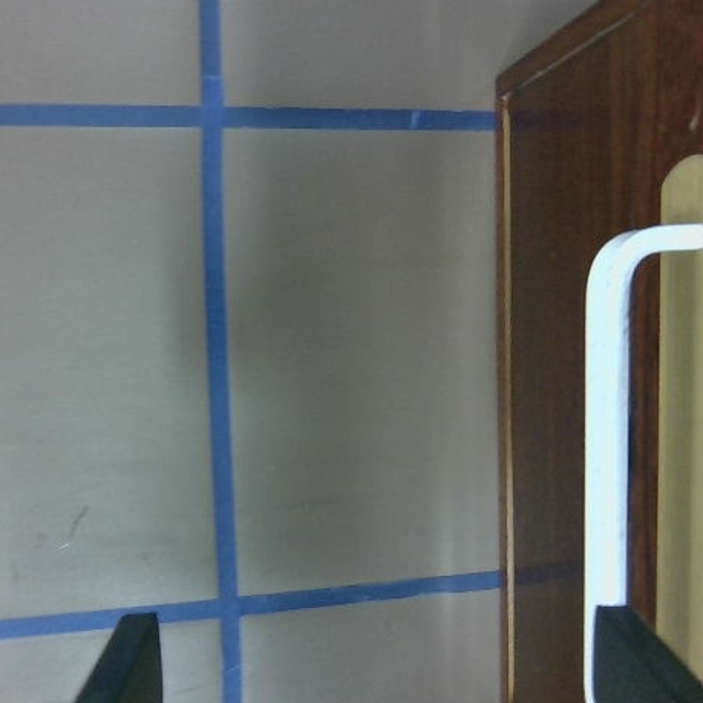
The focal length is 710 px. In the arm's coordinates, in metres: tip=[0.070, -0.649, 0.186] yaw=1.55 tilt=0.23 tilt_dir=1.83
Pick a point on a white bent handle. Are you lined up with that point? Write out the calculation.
White bent handle: at (616, 261)
Where the gripper would land: (258, 466)
Error right in the image ≈ 0.088 m
Error up in the image ≈ 0.085 m
Image right, in the arm's axes = (cos(yaw), sin(yaw)) = (cos(1.55), sin(1.55)) = (0.021, 1.000)
Image up, in the arm's axes = (-sin(yaw), cos(yaw)) = (-1.000, 0.021)
Move = error right × image right + error up × image up = 0.088 × (0.021, 1.000) + 0.085 × (-1.000, 0.021) = (-0.083, 0.090) m
Goal = tip + move = (0.070, -0.649) + (-0.083, 0.090) = (-0.013, -0.559) m
Distance to move = √((-0.083)² + 0.090²) = 0.122 m
Lined up (within 0.02 m)? 0.122 ≥ 0.02, so no
